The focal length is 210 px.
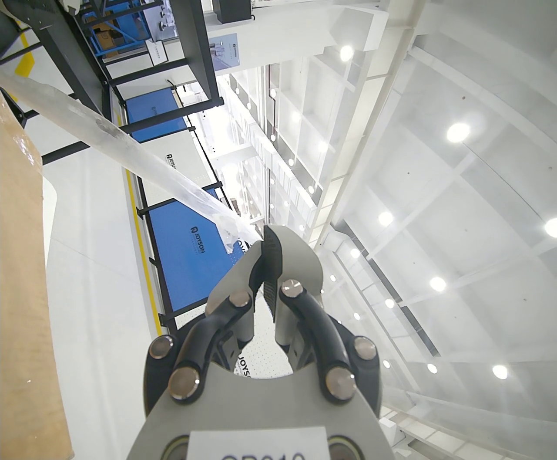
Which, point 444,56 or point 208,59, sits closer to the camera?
point 208,59

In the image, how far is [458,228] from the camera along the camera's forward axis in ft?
8.97

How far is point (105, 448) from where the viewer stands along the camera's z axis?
0.92 metres

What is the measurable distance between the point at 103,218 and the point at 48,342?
2091 millimetres

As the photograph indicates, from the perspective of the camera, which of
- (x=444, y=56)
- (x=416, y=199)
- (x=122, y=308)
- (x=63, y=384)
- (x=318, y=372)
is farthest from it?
(x=416, y=199)

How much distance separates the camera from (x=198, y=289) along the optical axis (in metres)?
2.26

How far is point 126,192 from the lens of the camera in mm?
2478

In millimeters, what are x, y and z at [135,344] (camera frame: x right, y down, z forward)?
(-997, 807, 1554)

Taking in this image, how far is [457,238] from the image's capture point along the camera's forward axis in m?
2.79

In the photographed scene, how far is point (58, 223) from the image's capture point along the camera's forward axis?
4.121 ft

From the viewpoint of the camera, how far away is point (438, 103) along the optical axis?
7.782 feet

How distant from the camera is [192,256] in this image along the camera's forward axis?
2.41 metres

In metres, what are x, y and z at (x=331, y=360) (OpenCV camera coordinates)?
(0.018, 0.037, 0.062)

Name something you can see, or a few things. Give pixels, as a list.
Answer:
- tape strip (108,131)

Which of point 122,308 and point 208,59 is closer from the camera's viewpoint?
point 208,59

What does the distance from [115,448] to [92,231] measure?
4.481 ft

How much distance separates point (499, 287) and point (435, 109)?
95.89 inches

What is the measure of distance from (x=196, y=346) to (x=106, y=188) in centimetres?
260.4
